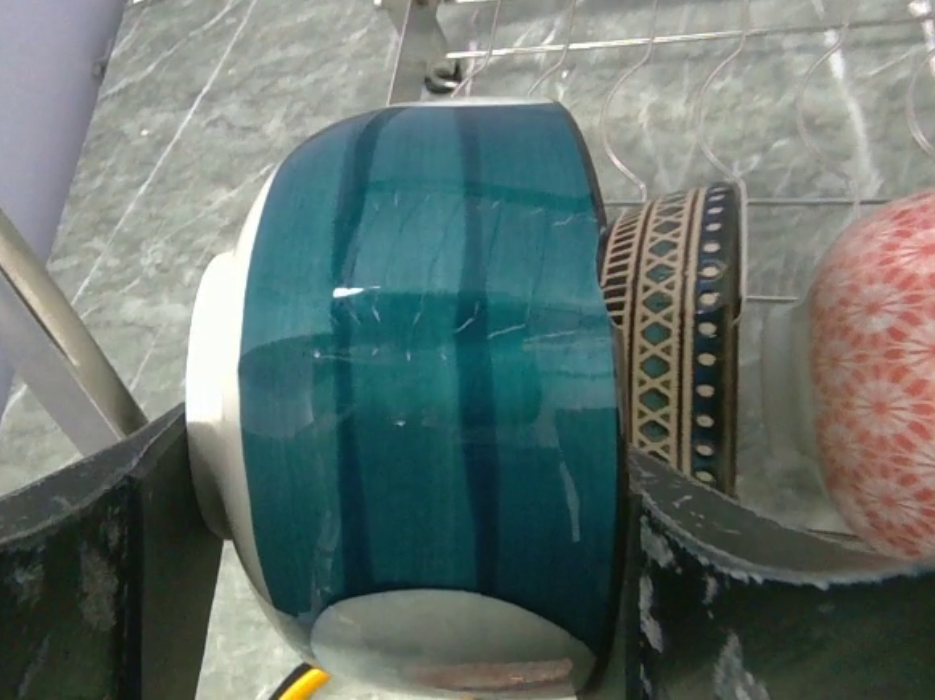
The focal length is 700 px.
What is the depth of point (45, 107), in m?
0.49
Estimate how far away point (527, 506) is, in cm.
8.8
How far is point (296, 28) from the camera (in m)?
0.46
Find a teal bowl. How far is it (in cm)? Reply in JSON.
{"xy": [403, 390], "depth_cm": 8.8}
